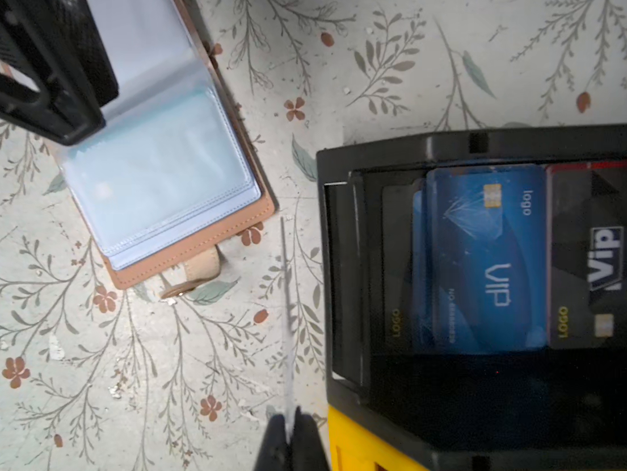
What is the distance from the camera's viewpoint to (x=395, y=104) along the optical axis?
209 mm

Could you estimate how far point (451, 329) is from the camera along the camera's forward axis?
20.6 centimetres

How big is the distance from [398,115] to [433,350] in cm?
12.0

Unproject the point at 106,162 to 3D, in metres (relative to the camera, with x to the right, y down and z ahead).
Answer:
(-0.113, -0.037, 0.203)

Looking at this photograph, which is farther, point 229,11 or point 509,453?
point 229,11

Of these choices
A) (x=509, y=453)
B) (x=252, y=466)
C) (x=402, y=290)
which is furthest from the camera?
(x=252, y=466)

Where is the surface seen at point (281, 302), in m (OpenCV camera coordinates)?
(-0.019, 0.036, 0.224)

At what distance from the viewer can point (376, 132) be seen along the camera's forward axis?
211 millimetres

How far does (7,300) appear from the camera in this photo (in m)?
0.225

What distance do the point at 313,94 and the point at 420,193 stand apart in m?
0.077

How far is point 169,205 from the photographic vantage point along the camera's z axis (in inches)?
8.14

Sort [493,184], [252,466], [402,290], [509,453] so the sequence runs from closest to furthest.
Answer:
1. [509,453]
2. [493,184]
3. [402,290]
4. [252,466]

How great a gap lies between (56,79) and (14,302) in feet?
0.625

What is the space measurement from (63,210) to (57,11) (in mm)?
156

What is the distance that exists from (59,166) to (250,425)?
179 millimetres

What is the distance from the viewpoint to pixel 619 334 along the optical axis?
8.05 inches

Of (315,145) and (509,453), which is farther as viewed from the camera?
(315,145)

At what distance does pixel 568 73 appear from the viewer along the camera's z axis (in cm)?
20.7

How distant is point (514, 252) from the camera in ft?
0.654

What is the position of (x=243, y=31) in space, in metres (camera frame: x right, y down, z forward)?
(-0.039, -0.105, 0.205)

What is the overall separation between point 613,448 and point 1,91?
0.218m

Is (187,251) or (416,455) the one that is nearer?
(416,455)

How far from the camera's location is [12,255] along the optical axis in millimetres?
222
